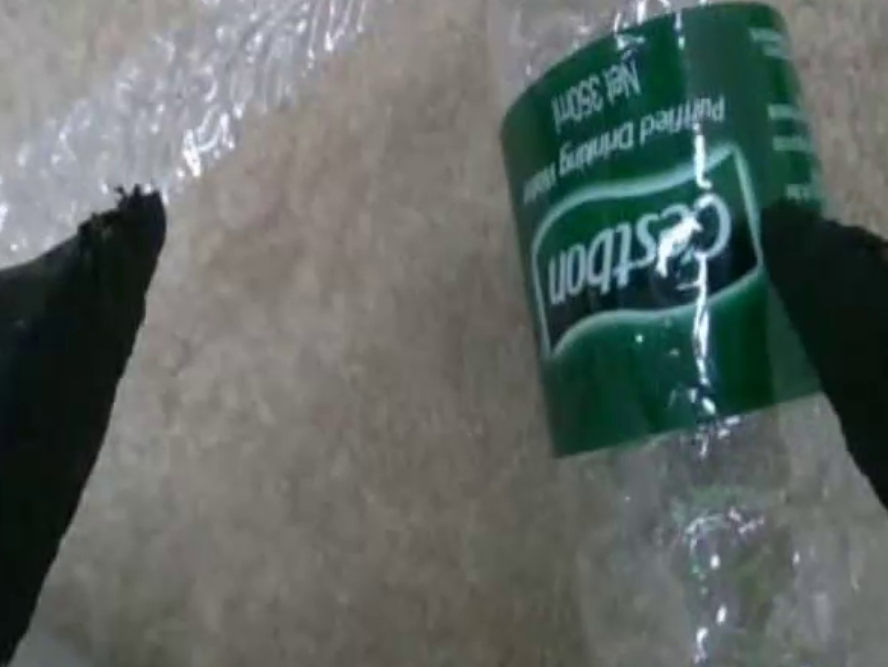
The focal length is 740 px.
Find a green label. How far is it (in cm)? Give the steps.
Position in the image: (650, 146)
Opposite edges: (522, 250), (821, 198)
Size in the image = √((821 − 522)² + (250 − 198)²) = 303 px
Actual size ≈ 5.2 cm
Distance = focal length × actual size ÷ size in the image = 740 × 5.2 ÷ 303 = 12.7 cm
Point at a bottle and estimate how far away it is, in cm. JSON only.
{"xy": [661, 306], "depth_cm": 12.0}
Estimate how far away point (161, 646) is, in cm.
19.2
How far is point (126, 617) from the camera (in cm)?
19.6
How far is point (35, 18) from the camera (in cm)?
25.5
